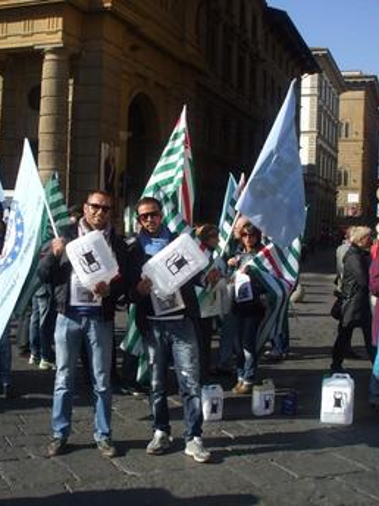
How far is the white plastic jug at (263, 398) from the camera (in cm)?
726.8
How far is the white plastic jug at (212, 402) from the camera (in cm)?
703.5
